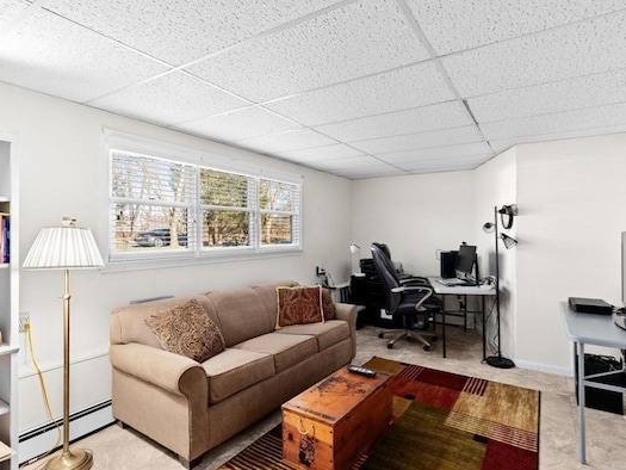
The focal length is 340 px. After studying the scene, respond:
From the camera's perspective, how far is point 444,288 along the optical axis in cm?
399

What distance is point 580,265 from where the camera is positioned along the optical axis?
10.7 feet

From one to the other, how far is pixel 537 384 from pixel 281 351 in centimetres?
241

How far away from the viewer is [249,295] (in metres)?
3.48

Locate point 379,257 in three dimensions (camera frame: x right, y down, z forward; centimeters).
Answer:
(80, 26, 408)

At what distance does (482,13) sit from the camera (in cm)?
138

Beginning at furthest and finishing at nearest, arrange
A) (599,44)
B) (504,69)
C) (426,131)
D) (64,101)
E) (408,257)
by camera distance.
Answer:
(408,257)
(426,131)
(64,101)
(504,69)
(599,44)

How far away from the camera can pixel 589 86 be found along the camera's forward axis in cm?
205

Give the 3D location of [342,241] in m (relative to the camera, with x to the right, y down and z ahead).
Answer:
(0.51, 0.11, 5.78)

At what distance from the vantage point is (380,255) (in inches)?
161

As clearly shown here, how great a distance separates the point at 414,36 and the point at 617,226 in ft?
9.72

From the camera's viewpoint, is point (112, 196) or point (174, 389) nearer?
point (174, 389)

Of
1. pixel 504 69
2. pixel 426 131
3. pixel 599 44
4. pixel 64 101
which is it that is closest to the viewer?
pixel 599 44

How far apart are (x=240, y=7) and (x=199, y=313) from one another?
7.23 ft

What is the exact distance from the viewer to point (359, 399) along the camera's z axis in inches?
85.9

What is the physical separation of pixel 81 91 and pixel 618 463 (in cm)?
414

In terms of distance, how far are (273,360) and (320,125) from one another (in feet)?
6.47

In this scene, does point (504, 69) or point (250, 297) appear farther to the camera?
point (250, 297)

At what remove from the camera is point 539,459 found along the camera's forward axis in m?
2.12

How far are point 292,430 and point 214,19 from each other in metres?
2.21

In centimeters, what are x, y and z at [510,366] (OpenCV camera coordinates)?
(207, 137, 353)

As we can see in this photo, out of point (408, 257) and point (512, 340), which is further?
point (408, 257)

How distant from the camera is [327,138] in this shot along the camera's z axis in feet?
11.1
